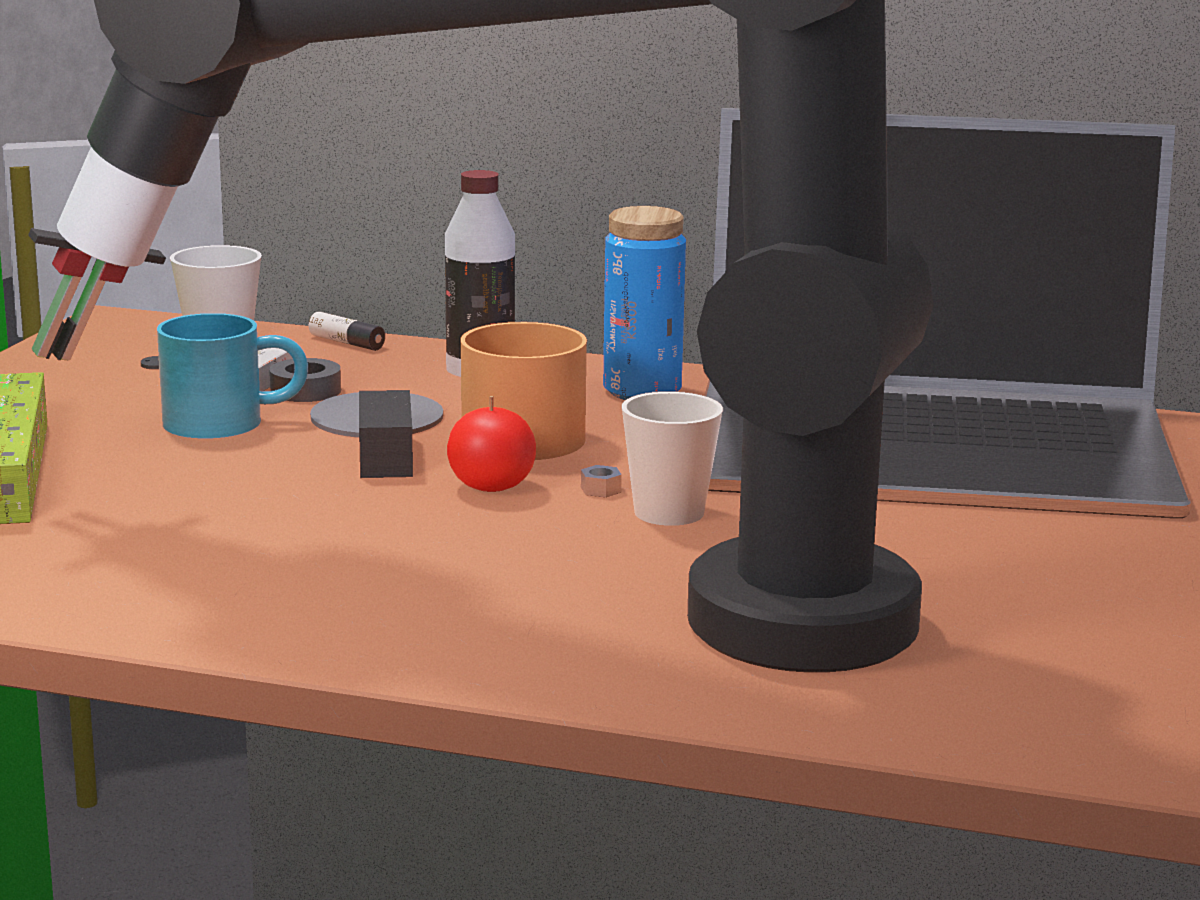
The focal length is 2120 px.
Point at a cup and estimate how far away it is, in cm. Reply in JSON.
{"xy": [670, 454], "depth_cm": 138.9}
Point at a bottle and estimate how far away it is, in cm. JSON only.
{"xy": [477, 263], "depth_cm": 167.9}
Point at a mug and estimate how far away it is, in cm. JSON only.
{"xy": [218, 374], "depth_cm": 155.0}
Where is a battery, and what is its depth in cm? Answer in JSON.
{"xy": [347, 331], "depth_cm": 178.2}
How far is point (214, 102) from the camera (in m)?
1.329
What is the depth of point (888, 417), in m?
1.593
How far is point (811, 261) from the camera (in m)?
1.130
